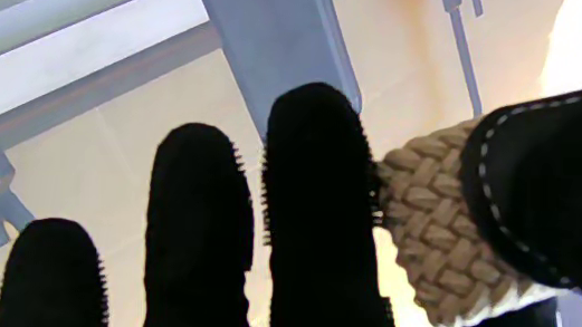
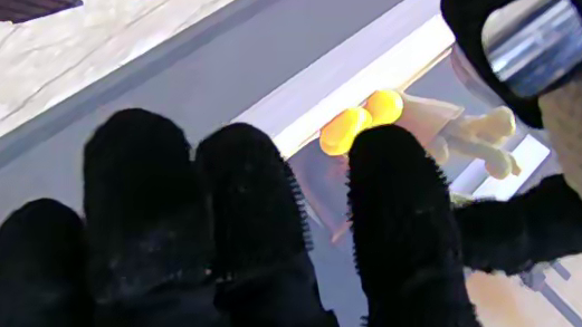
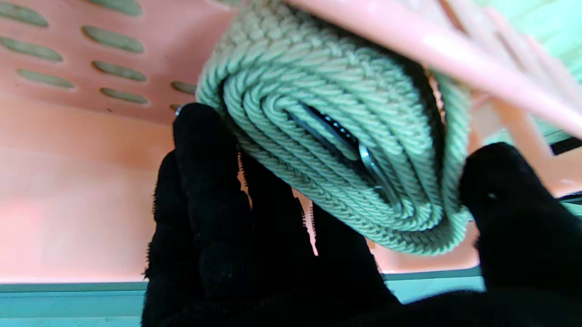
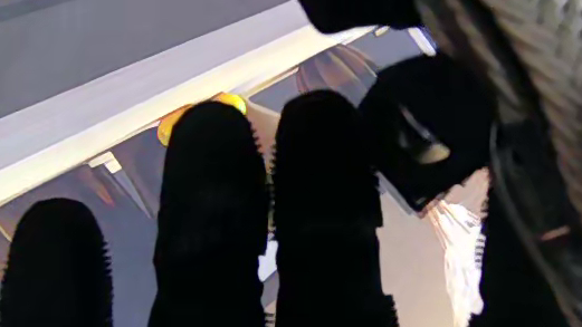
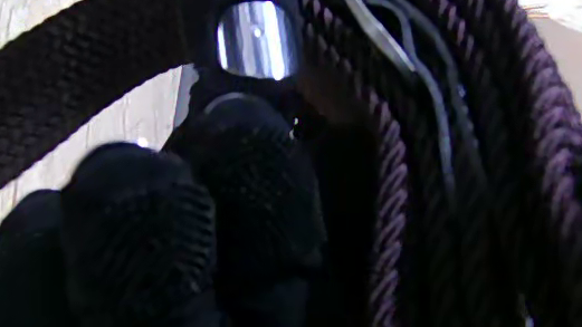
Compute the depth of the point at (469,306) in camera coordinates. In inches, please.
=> Depth: 3.4 inches.
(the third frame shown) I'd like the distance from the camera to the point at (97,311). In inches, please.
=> I'd estimate 12.7 inches.
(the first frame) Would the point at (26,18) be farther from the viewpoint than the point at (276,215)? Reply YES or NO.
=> YES
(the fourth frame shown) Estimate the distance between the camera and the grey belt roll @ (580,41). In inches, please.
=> 3.3 inches or so.
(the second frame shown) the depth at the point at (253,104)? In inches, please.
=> 19.5 inches, roughly.
